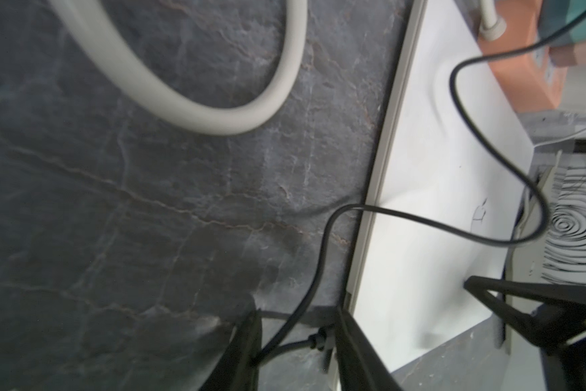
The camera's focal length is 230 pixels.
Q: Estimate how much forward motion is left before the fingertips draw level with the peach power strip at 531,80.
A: 13.7 cm.
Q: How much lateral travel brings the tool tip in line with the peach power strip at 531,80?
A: Right 18.9 cm.
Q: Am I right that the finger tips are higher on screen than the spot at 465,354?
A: Yes.
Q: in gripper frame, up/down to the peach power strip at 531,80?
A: Up 8.1 cm.
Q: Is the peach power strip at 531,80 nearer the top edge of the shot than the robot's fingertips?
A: Yes.
